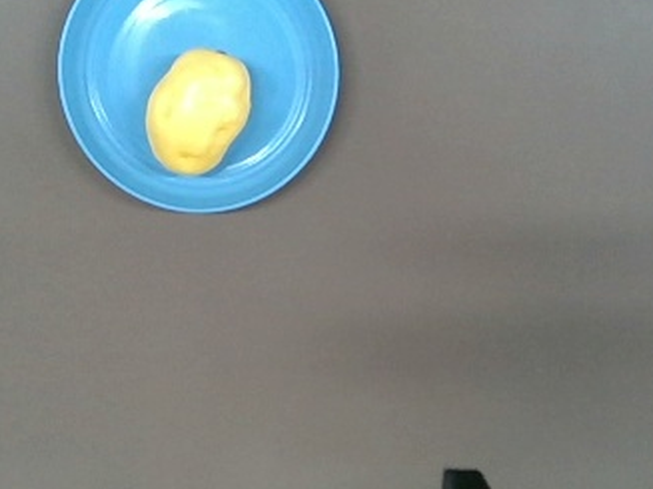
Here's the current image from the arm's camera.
The potato near (x=198, y=112) appears at a camera distance of 0.524 m.
The point at (x=246, y=408) appears at a camera distance of 0.638 m.
The point at (x=362, y=46) appears at a camera distance of 0.573 m.
The point at (x=96, y=48) appears at a camera distance of 0.543 m.
